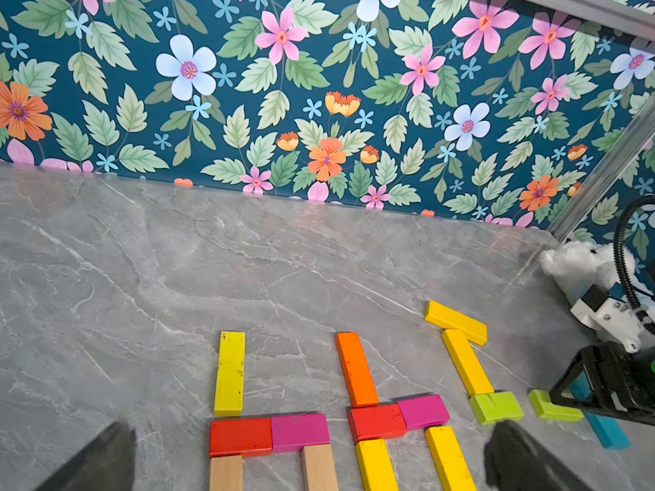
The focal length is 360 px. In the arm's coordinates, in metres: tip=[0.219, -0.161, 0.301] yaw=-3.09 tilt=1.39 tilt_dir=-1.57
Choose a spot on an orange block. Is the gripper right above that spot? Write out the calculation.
Orange block: at (355, 367)
Spot straight below the gripper: below the picture
Offset right in the picture ≈ 0.121 m
Offset up in the picture ≈ 0.215 m
Picture right, in the arm's axes = (cos(yaw), sin(yaw)) = (cos(-3.09), sin(-3.09)) = (-0.999, -0.052)
Picture up, in the arm's axes = (-sin(yaw), cos(yaw)) = (0.052, -0.999)
Move = offset right × picture right + offset up × picture up = 0.121 × (-0.999, -0.052) + 0.215 × (0.052, -0.999) = (-0.110, -0.221) m
Target = tip + move = (0.219, -0.161) + (-0.110, -0.221) = (0.109, -0.382) m
Distance to move = √((-0.110)² + (-0.221)²) = 0.247 m
Lined up (within 0.02 m)? 0.247 ≥ 0.02, so no
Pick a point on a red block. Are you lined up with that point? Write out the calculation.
Red block: at (239, 437)
Spot straight below the gripper: below the picture
Offset right in the picture ≈ -0.005 m
Offset up in the picture ≈ 0.123 m
Picture right, in the arm's axes = (cos(yaw), sin(yaw)) = (cos(-3.09), sin(-3.09)) = (-0.999, -0.052)
Picture up, in the arm's axes = (-sin(yaw), cos(yaw)) = (0.052, -0.999)
Move = offset right × picture right + offset up × picture up = -0.005 × (-0.999, -0.052) + 0.123 × (0.052, -0.999) = (0.011, -0.123) m
Target = tip + move = (0.219, -0.161) + (0.011, -0.123) = (0.230, -0.284) m
Distance to move = √(0.011² + (-0.123)²) = 0.123 m
Lined up (within 0.02 m)? 0.123 ≥ 0.02, so no
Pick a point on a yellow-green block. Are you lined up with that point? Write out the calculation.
Yellow-green block: at (231, 371)
Spot straight below the gripper: below the picture
Offset right in the picture ≈ -0.025 m
Offset up in the picture ≈ 0.187 m
Picture right, in the arm's axes = (cos(yaw), sin(yaw)) = (cos(-3.09), sin(-3.09)) = (-0.999, -0.052)
Picture up, in the arm's axes = (-sin(yaw), cos(yaw)) = (0.052, -0.999)
Move = offset right × picture right + offset up × picture up = -0.025 × (-0.999, -0.052) + 0.187 × (0.052, -0.999) = (0.035, -0.186) m
Target = tip + move = (0.219, -0.161) + (0.035, -0.186) = (0.254, -0.347) m
Distance to move = √(0.035² + (-0.186)²) = 0.189 m
Lined up (within 0.02 m)? 0.189 ≥ 0.02, so no
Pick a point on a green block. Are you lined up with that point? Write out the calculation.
Green block: at (495, 407)
Spot straight below the gripper: below the picture
Offset right in the picture ≈ 0.301 m
Offset up in the picture ≈ 0.189 m
Picture right, in the arm's axes = (cos(yaw), sin(yaw)) = (cos(-3.09), sin(-3.09)) = (-0.999, -0.052)
Picture up, in the arm's axes = (-sin(yaw), cos(yaw)) = (0.052, -0.999)
Move = offset right × picture right + offset up × picture up = 0.301 × (-0.999, -0.052) + 0.189 × (0.052, -0.999) = (-0.291, -0.204) m
Target = tip + move = (0.219, -0.161) + (-0.291, -0.204) = (-0.072, -0.365) m
Distance to move = √((-0.291)² + (-0.204)²) = 0.355 m
Lined up (within 0.02 m)? 0.355 ≥ 0.02, so no
